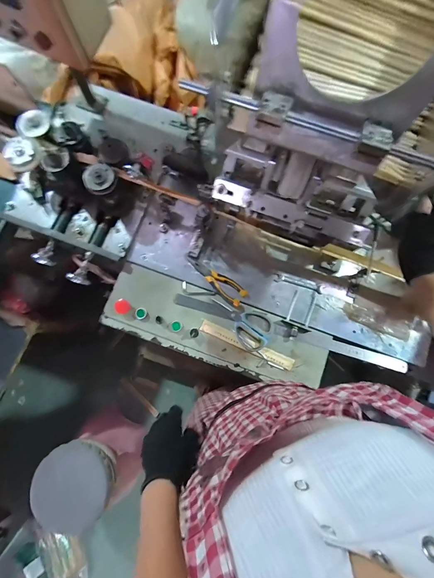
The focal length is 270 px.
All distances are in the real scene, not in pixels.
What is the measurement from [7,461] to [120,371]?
550 mm

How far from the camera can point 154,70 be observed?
1.078 metres

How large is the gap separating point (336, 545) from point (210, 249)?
64.8 cm

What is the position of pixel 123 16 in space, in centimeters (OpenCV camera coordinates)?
(-39.2, -114.8, 113.9)

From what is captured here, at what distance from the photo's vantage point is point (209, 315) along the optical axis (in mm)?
716

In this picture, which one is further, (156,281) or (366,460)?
(156,281)

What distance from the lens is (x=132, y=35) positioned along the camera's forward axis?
3.789 ft

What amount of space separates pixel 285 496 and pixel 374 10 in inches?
21.25

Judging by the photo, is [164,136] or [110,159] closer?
[110,159]

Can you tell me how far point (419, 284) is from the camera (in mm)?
420

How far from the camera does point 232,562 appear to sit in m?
0.186

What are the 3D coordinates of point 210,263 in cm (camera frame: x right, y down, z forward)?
(-1.9, -6.9, 73.4)

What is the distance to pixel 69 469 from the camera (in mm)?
957

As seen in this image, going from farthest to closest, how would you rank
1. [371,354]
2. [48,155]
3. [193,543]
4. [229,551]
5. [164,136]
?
[164,136]
[371,354]
[48,155]
[193,543]
[229,551]

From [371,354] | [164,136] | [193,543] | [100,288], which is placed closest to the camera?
[193,543]

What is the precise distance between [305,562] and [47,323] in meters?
1.201

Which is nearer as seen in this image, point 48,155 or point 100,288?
point 48,155

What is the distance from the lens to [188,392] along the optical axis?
4.159 feet

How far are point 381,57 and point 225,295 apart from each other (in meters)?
0.519

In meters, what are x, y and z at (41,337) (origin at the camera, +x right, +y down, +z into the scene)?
(-0.721, 0.198, 1.110)

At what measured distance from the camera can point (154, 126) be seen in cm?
79.0

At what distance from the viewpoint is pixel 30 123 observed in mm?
656

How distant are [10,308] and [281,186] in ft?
3.066
